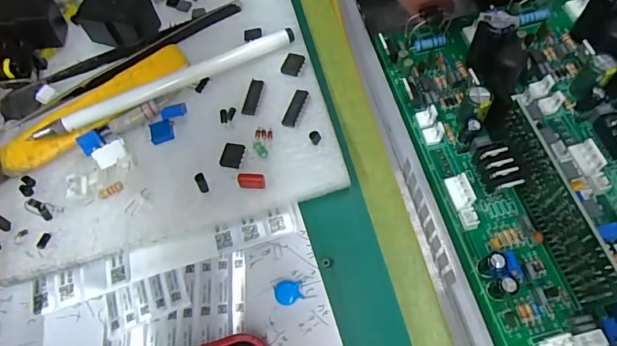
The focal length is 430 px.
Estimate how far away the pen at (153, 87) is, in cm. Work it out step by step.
Edges: (33, 138), (294, 33)
Actual span across the view ≈ 13.5 cm
Apparent span = √((294 - 33)² + (138 - 33)²) = 281 px
Depth = focal length · actual span / apparent span = 430 · 13.5 / 281 = 20.7 cm
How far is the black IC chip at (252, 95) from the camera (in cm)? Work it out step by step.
Edges: (258, 80), (247, 115)
Actual span across the view ≈ 1.8 cm
Apparent span = √((258 - 247)² + (115 - 80)²) = 37 px
Depth = focal length · actual span / apparent span = 430 · 1.8 / 37 = 20.9 cm
